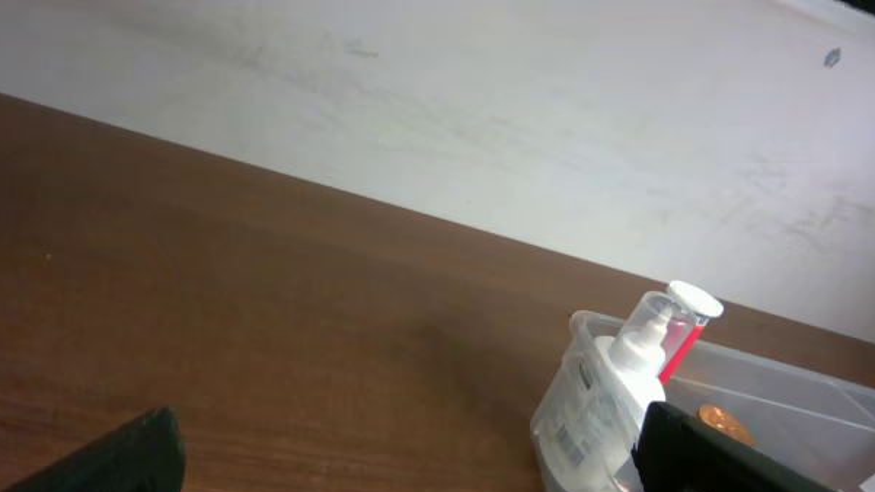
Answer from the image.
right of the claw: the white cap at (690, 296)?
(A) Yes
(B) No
(A) Yes
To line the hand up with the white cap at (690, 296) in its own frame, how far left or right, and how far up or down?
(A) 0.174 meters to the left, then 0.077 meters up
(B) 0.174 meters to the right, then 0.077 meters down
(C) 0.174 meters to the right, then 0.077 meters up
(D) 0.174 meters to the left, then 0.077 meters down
(B) 0.174 meters to the right, then 0.077 meters down
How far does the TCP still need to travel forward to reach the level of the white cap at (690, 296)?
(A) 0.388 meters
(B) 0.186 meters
(B) 0.186 meters
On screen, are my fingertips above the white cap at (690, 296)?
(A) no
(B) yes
(A) no
